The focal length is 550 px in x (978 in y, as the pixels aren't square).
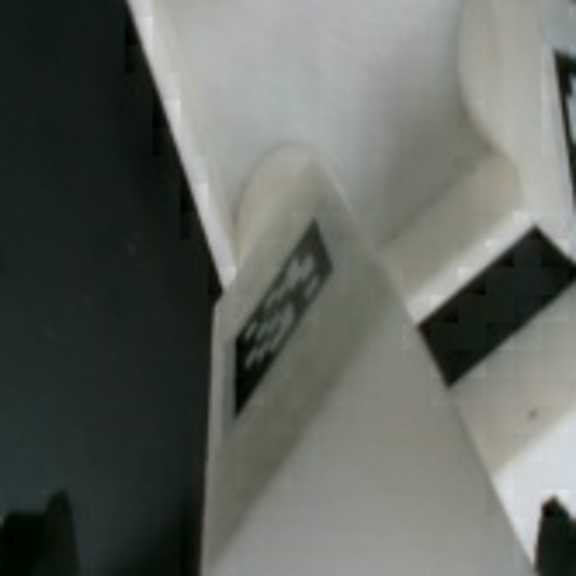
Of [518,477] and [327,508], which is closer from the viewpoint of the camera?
[327,508]

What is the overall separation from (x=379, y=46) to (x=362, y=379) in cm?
9.2

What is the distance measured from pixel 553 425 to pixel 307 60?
3.31 inches

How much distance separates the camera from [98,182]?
0.487 ft

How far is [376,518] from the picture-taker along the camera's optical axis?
2.76 inches

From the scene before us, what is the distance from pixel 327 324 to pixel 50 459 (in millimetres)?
116

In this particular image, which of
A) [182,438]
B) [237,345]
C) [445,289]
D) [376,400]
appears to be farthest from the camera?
[182,438]

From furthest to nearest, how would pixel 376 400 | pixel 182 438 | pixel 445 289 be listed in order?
pixel 182 438, pixel 445 289, pixel 376 400

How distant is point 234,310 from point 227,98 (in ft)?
0.14

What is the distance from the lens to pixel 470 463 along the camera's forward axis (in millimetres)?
70

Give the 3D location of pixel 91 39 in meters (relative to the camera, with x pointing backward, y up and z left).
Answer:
(-0.141, 0.037, 0.051)

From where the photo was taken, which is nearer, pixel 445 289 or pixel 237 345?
pixel 237 345

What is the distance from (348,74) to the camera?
148mm

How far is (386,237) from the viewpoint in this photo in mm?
157

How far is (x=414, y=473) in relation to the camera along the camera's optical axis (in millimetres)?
69

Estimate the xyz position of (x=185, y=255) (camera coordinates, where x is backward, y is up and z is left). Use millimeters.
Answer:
(-155, 5, 29)

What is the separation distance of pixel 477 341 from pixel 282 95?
73 millimetres

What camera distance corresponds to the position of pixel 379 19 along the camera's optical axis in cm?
14.6

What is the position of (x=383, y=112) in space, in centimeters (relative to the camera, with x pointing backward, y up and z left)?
(-15.0, 2.7, -2.6)

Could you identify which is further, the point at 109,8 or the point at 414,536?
the point at 109,8

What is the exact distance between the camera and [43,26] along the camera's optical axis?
0.14m

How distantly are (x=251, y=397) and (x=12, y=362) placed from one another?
10.1cm

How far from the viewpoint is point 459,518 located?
2.79 inches
